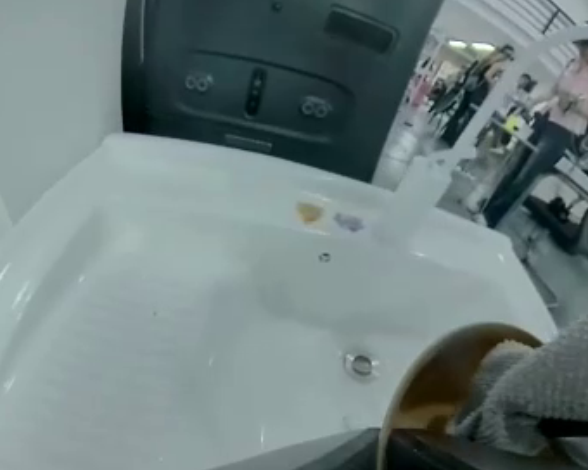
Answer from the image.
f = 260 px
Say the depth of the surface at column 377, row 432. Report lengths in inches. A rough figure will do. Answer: 3 in
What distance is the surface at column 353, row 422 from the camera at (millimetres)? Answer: 302 mm
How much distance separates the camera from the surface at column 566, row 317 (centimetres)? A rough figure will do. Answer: 110 cm
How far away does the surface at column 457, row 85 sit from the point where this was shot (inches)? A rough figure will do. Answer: 116 in
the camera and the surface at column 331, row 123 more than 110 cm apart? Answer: No
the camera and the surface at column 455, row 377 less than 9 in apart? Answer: Yes
